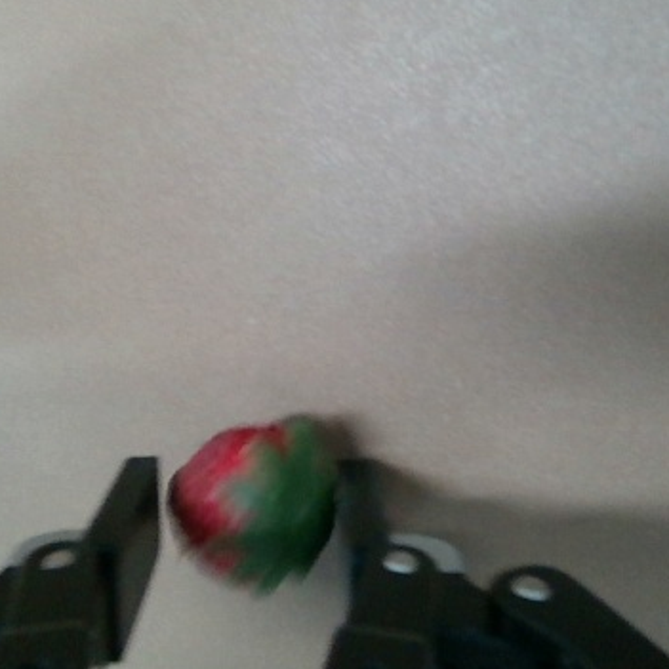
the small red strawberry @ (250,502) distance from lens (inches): 5.3
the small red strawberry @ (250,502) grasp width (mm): 31
